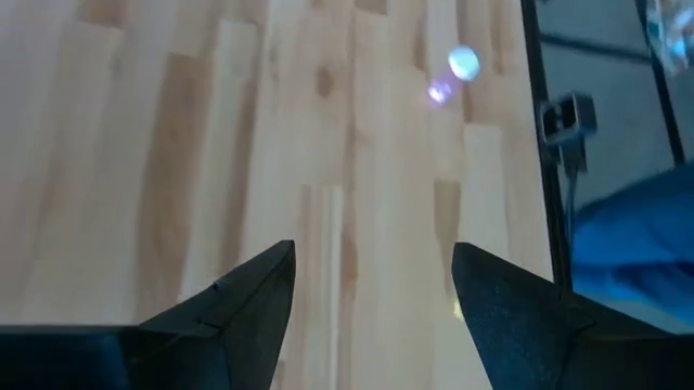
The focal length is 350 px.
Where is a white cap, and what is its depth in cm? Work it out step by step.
Pixel: (463, 61)
Opposite edges: (456, 48), (472, 79)
Apparent size = √((472 - 456)² + (79 - 48)²) = 35 px
Physical size ≈ 3.3 cm
Distance = focal length × physical size / apparent size = 350 × 3.3 / 35 = 33.0 cm
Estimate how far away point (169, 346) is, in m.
0.042
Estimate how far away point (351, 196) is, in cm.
33.8
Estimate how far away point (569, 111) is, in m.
0.369
